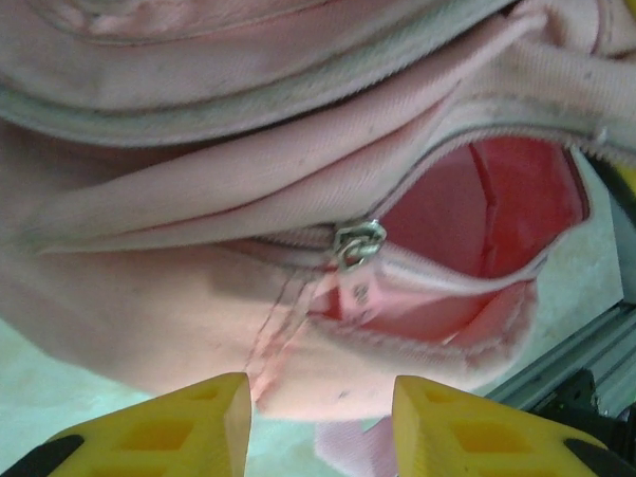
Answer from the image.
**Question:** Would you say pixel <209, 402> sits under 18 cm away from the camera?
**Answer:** Yes

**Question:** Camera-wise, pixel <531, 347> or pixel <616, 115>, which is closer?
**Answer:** Pixel <616, 115>

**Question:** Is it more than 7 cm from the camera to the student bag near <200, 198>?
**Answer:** Yes

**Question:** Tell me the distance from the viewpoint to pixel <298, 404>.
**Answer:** 13.5 cm

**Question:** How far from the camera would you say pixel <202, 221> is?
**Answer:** 10.4 cm

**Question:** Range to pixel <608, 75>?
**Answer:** 8.8 cm

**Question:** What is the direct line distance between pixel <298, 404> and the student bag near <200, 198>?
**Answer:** 7.6 cm

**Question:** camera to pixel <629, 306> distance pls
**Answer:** 58.1 cm

